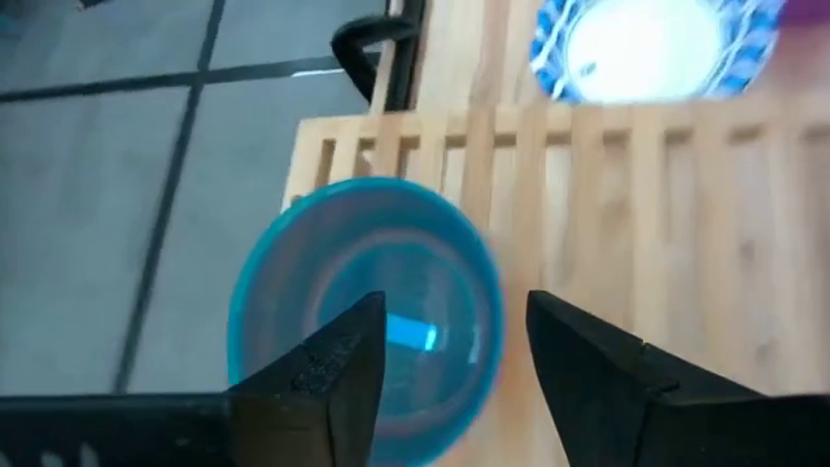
Operator: Left/right offset of the bowl seen at [372, 235] with respect to the end effector? Answer in inches.
Robot: From here, 1.3 in to the left.
Operator: Forward distance along the gripper's pointing direction, fingertips to the bowl seen at [372, 235]? Answer in inches.
Robot: 3.9 in from the fingertips.
